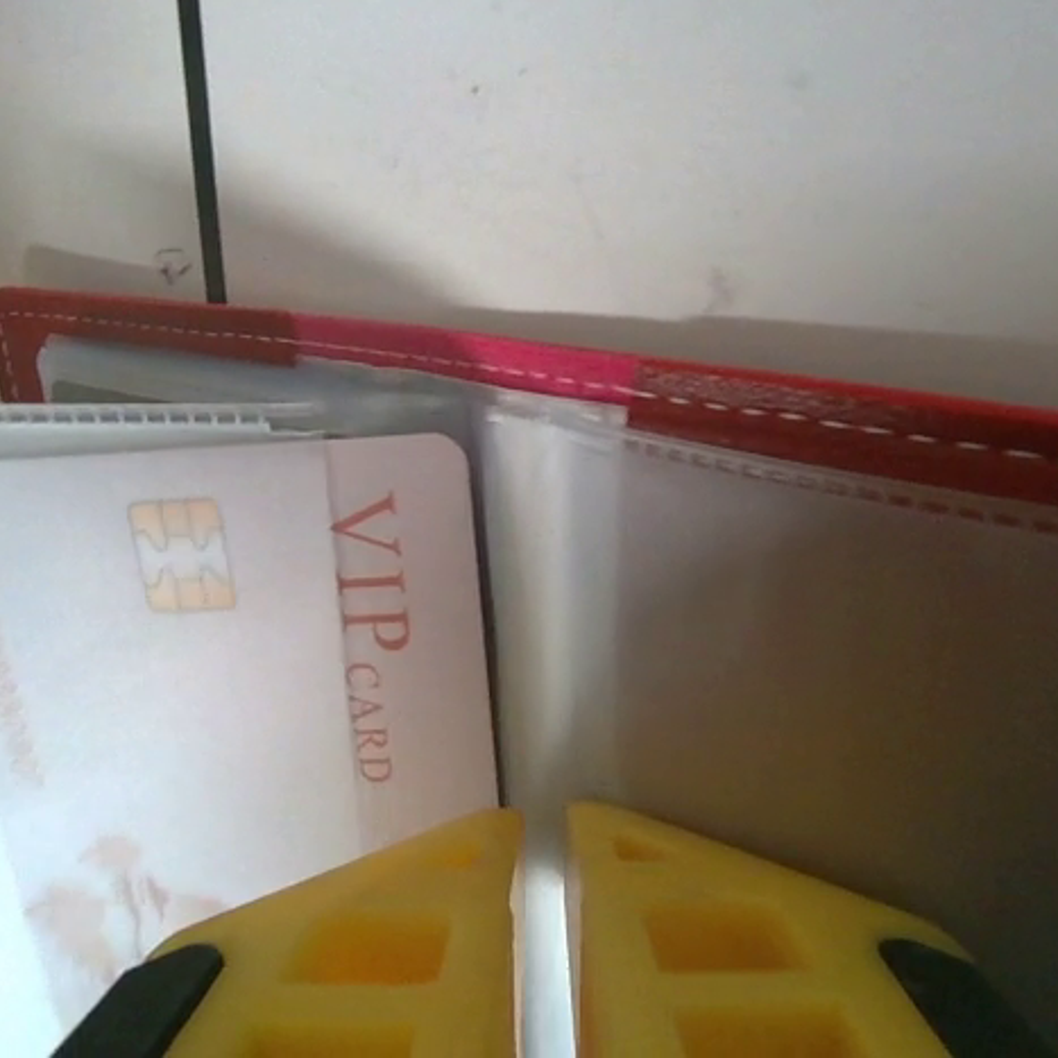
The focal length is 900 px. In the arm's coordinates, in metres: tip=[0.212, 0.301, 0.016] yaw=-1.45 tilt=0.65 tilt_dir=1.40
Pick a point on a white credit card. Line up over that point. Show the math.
White credit card: pixel (205, 655)
Where the gripper would land: (556, 843)
Gap right in the picture ≈ -0.023 m
Gap up in the picture ≈ 0.025 m
Picture right, in the arm's axes = (cos(yaw), sin(yaw)) = (cos(-1.45), sin(-1.45)) = (0.121, -0.993)
Picture up, in the arm's axes = (-sin(yaw), cos(yaw)) = (0.993, 0.121)
Move = gap right · picture right + gap up · picture up = -0.023 · (0.121, -0.993) + 0.025 · (0.993, 0.121) = (0.022, 0.026) m
Goal = tip + move = (0.212, 0.301) + (0.022, 0.026) = (0.234, 0.327) m
Length of the move = √(0.022² + 0.026²) = 0.034 m
Lined up to begin with (within 0.02 m)? 0.034 ≥ 0.02, so no
